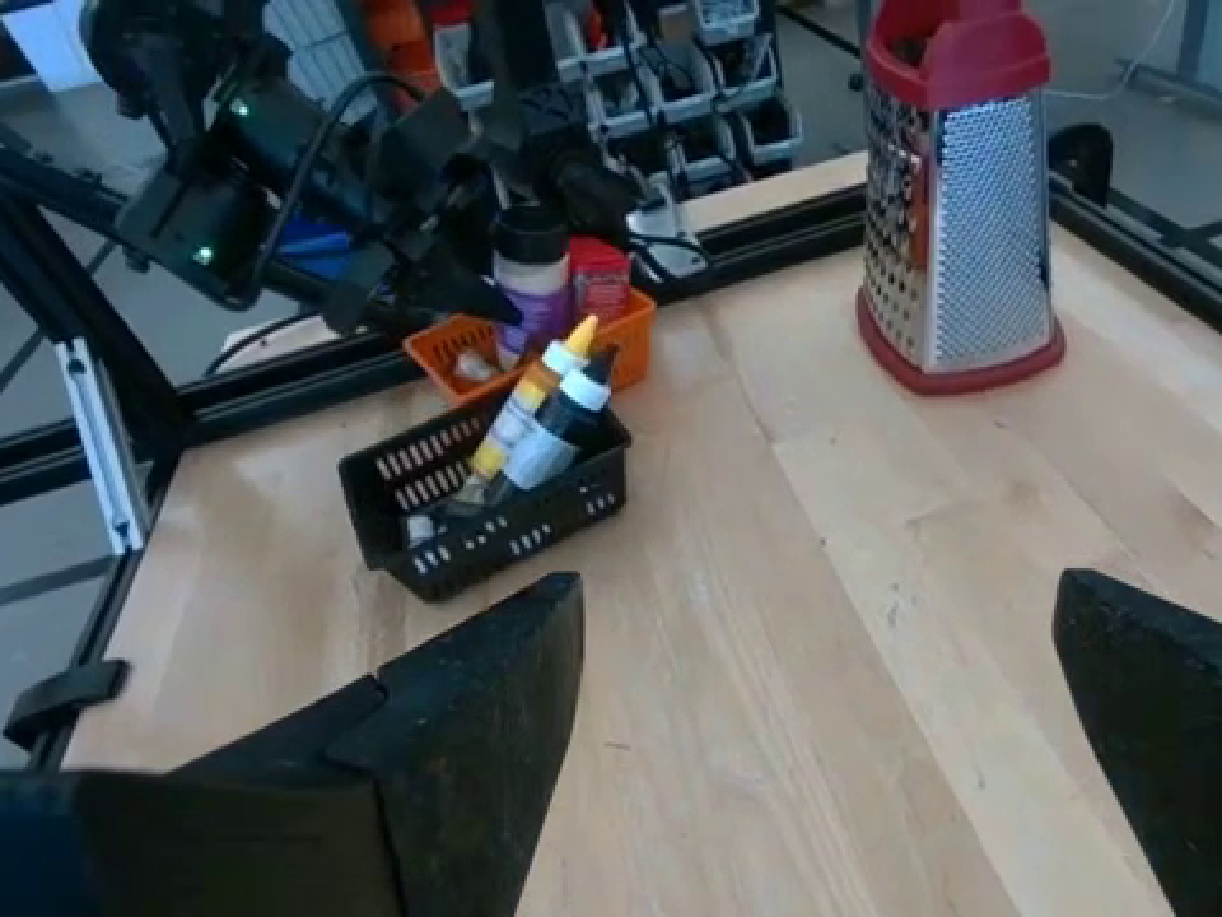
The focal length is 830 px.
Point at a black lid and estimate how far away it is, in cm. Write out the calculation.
Pixel: (533, 230)
Endpoints: (492, 234), (568, 234)
Span in pixels = 568 - 492 = 76 px
Real span ~ 5.0 cm
Distance from the camera = focal length * real span / span in pixels = 830 * 5.0 / 76 = 54.6 cm
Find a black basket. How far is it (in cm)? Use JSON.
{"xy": [403, 475], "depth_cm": 51.8}
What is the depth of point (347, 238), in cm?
52.6
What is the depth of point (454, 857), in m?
0.07
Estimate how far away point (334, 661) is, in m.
0.46
